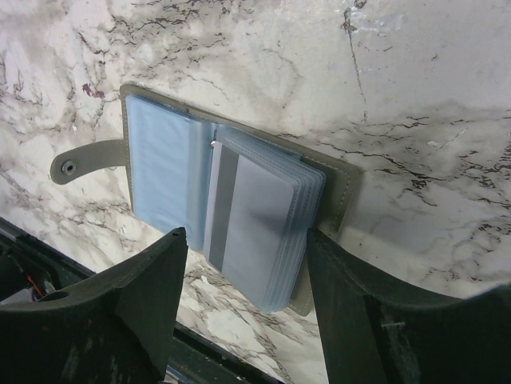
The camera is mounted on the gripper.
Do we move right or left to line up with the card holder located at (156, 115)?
left
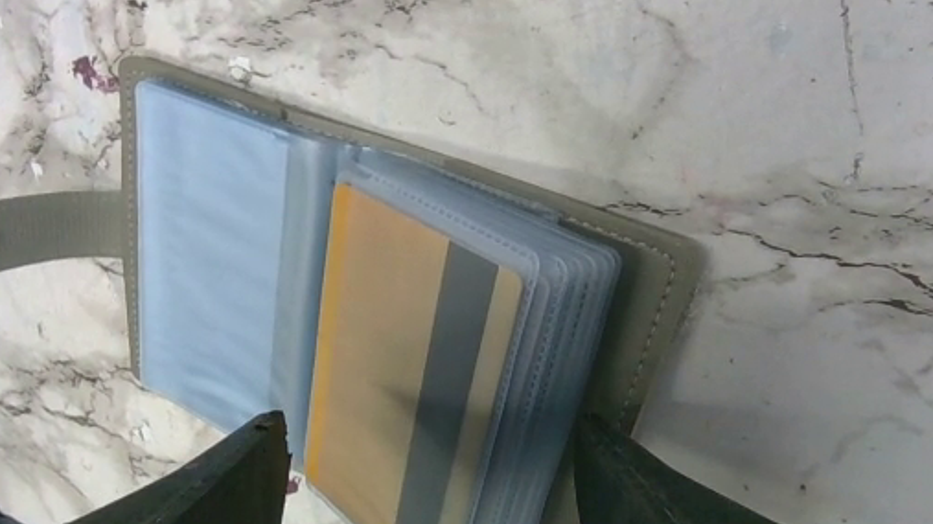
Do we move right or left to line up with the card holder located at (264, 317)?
left
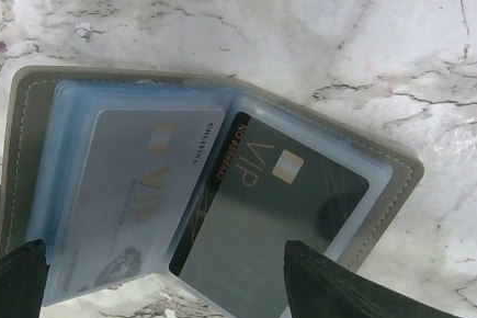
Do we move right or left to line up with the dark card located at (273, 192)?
right
